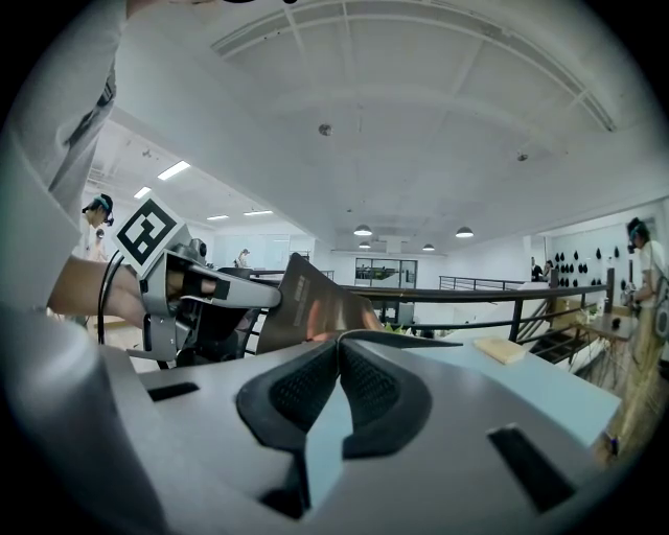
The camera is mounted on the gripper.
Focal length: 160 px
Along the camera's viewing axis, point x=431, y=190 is 11 feet out.
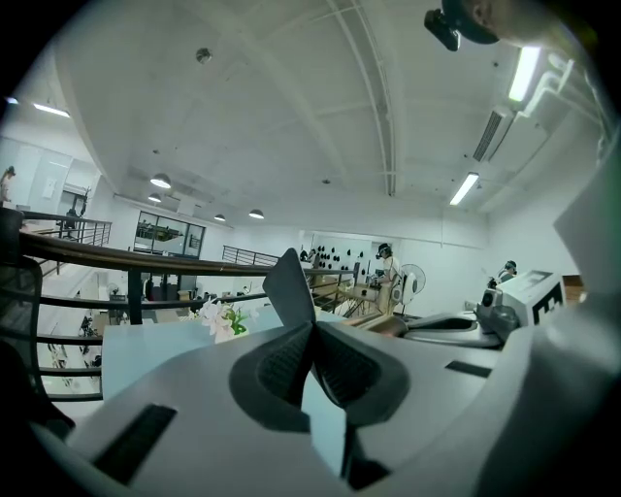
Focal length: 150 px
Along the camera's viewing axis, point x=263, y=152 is 10 feet out.
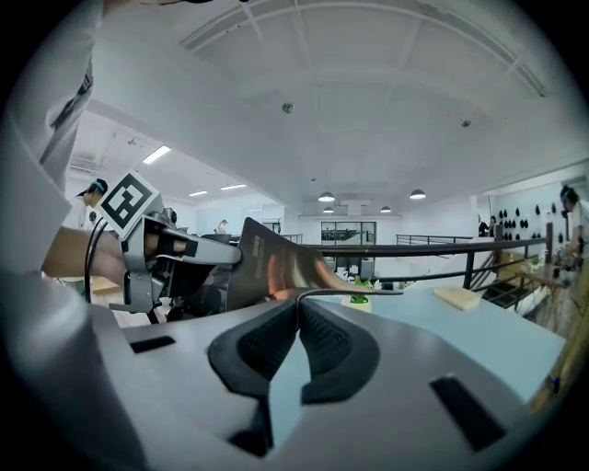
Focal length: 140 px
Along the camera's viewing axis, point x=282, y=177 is 13 feet out.
